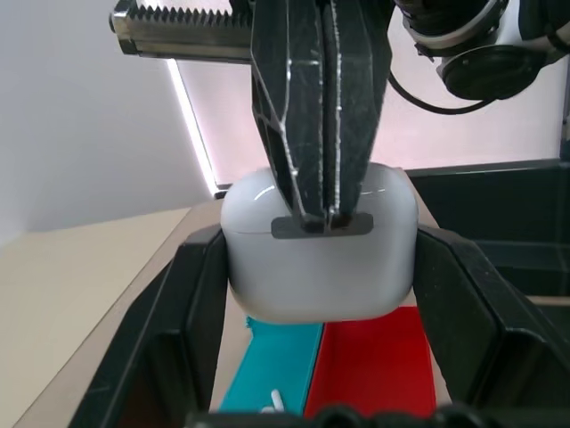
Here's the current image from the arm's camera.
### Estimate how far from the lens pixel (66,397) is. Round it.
Roughly 30 cm from the viewpoint.

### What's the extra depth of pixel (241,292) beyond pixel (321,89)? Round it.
Around 3 cm deeper.

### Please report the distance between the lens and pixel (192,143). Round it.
The depth is 112 cm.

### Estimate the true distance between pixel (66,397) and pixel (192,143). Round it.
Around 91 cm.

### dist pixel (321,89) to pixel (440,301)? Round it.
approx 5 cm

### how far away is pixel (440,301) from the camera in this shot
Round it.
I'd estimate 8 cm.

